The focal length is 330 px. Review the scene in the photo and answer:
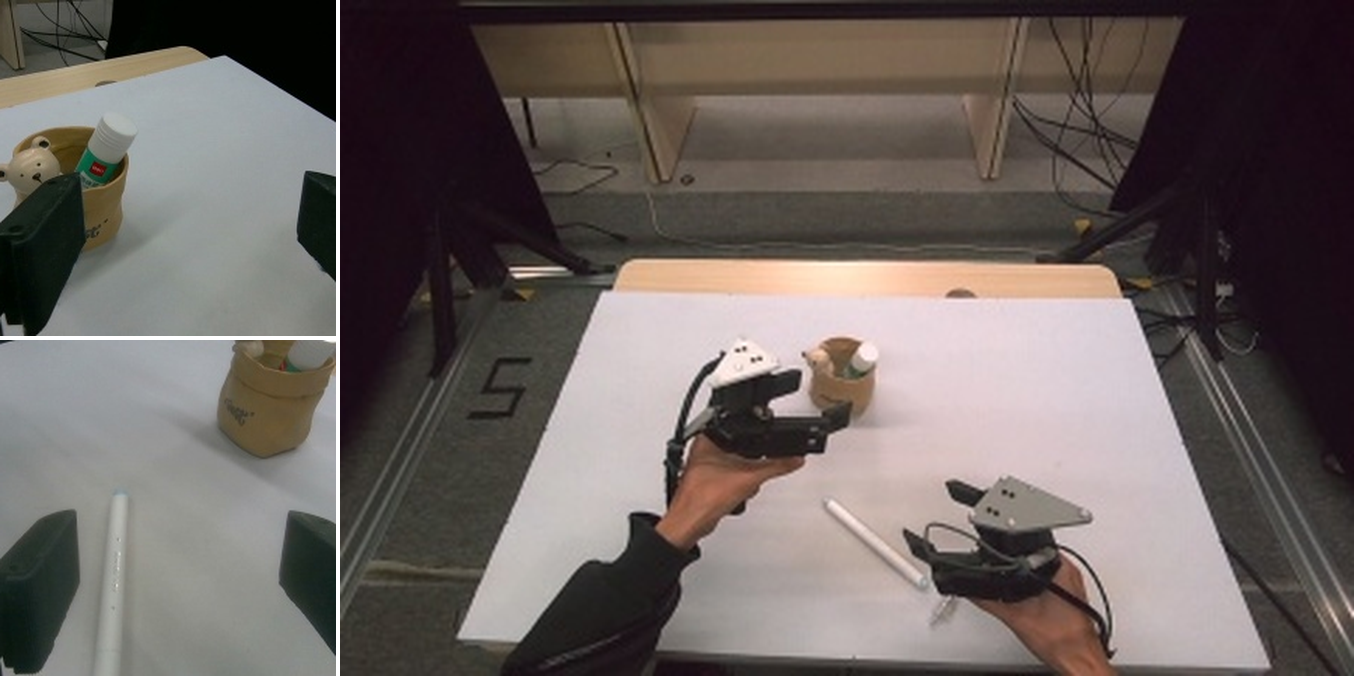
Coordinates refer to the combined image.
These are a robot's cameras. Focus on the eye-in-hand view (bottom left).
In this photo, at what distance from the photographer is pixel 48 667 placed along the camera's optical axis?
16.1cm

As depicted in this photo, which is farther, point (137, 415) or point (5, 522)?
point (137, 415)

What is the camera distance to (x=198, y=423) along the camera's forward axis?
1.068 ft

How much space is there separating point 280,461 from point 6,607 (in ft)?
0.874

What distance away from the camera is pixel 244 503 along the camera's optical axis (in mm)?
250

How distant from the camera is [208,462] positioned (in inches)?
11.15

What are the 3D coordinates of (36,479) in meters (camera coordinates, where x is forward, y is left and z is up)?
(0.257, 0.105, 0.023)

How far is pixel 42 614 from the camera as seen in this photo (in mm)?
70

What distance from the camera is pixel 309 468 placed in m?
0.284

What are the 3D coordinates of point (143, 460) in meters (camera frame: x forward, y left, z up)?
(0.281, 0.021, 0.041)

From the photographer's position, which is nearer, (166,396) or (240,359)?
(240,359)

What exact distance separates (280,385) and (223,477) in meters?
0.079

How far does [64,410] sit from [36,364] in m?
0.123

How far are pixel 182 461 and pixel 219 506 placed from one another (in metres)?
0.058

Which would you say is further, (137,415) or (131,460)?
(137,415)

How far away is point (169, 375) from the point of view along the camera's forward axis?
1.306ft

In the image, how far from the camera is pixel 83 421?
317mm

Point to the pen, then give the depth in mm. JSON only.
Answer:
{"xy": [113, 577], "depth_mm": 186}
